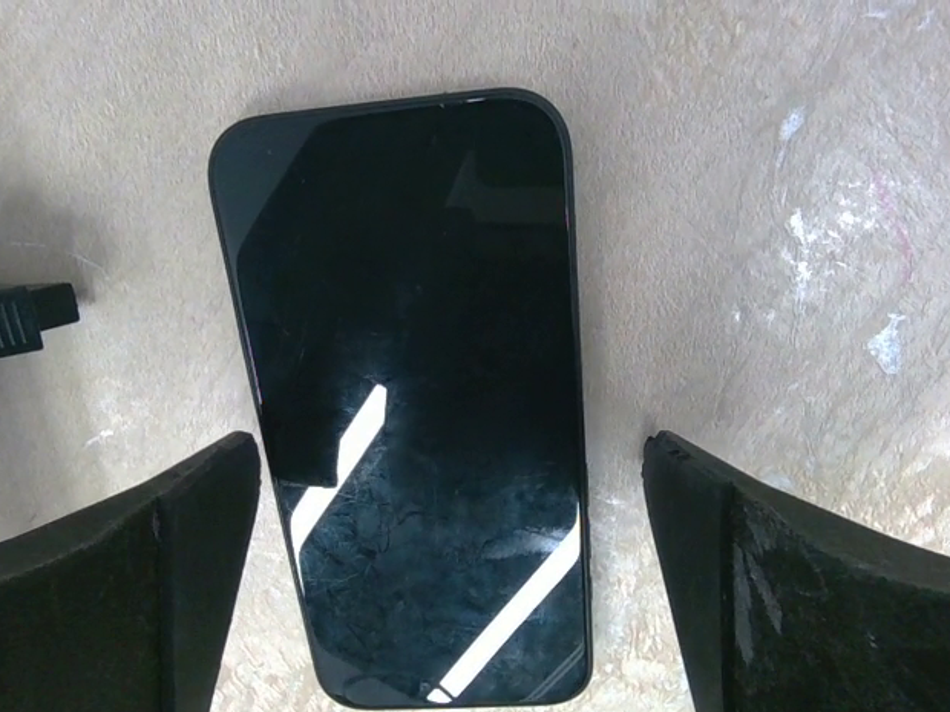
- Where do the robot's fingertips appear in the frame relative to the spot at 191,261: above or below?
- The robot's fingertips appear below the spot at 191,261 in the frame.
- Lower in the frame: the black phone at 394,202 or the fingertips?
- The fingertips are lower in the frame.
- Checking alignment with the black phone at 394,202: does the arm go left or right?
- I'd say left.
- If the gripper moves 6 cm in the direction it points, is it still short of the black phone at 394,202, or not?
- no
